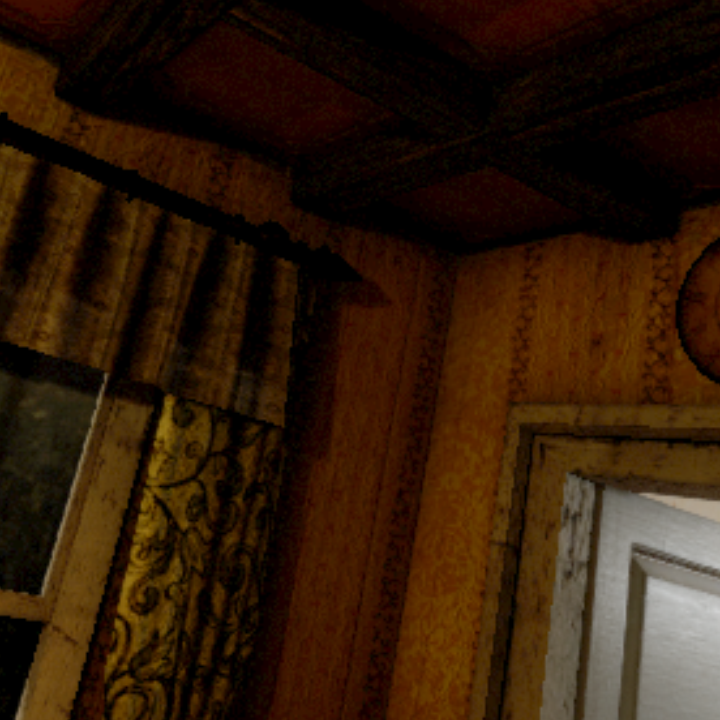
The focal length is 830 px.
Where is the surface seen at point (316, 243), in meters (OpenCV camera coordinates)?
(-0.16, -0.41, 2.82)

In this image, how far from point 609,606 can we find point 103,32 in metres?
2.10

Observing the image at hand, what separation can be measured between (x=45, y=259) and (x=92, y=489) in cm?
67

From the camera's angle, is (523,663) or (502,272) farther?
(502,272)

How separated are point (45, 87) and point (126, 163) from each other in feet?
1.06

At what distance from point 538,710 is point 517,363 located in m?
0.98

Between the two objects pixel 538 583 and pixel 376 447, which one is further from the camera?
pixel 376 447

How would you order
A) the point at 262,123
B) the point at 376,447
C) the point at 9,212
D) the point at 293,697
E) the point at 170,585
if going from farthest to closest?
the point at 376,447 > the point at 293,697 > the point at 262,123 > the point at 170,585 > the point at 9,212

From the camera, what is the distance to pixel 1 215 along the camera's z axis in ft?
6.44

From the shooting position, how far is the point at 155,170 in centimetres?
246

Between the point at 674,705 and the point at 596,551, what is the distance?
0.52 m

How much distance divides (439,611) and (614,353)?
0.98m

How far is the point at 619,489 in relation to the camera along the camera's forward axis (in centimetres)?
267

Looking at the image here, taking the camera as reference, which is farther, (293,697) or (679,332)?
(293,697)

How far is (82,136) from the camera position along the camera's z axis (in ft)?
7.59

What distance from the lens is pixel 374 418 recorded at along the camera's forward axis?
2936mm

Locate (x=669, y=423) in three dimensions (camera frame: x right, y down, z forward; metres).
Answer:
(0.77, 0.14, 2.32)

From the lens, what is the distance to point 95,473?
2331 millimetres

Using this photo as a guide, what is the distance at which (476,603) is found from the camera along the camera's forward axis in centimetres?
274

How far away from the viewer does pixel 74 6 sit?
6.56ft

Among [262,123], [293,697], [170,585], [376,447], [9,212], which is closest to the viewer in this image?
[9,212]

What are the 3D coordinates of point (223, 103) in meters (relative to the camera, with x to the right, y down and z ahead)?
(-0.42, -0.78, 2.40)

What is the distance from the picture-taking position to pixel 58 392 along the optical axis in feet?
7.64
